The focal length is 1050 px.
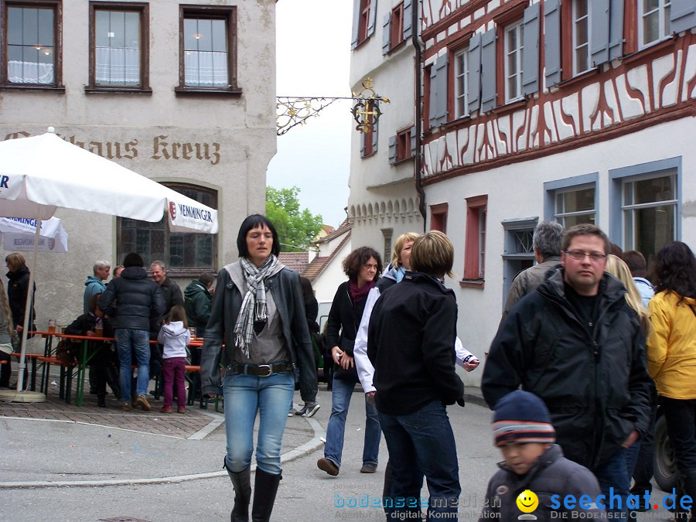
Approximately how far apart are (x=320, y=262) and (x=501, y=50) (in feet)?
160

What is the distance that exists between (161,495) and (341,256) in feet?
185

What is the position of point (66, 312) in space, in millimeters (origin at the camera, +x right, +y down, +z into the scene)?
(-4863, 894, 18031)

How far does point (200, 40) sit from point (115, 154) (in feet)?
8.32

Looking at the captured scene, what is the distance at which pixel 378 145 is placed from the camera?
26688mm

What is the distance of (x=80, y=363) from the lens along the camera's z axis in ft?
40.5

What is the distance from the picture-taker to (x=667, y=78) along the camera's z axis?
41.9ft

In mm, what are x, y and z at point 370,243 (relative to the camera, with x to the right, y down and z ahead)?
(600, -463, 28438)

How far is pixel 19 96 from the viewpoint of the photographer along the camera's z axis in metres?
18.0

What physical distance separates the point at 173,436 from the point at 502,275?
9.53m

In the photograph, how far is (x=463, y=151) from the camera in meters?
20.3

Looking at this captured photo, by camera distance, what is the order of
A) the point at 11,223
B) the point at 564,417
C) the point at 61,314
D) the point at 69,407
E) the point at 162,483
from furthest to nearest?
the point at 61,314, the point at 11,223, the point at 69,407, the point at 162,483, the point at 564,417

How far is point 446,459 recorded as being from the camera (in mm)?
5207

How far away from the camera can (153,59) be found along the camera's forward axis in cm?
1823

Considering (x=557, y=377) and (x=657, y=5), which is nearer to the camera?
(x=557, y=377)

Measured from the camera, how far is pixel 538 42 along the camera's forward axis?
16656 mm

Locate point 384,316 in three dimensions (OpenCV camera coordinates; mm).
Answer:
(191, 289, 5426)

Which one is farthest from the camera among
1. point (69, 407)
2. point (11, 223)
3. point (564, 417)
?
point (11, 223)

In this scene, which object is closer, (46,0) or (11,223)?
(11,223)

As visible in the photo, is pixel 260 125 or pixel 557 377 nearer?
pixel 557 377

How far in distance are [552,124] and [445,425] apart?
38.4ft

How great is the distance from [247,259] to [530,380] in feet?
7.63

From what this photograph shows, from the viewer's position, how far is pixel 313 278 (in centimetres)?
6469
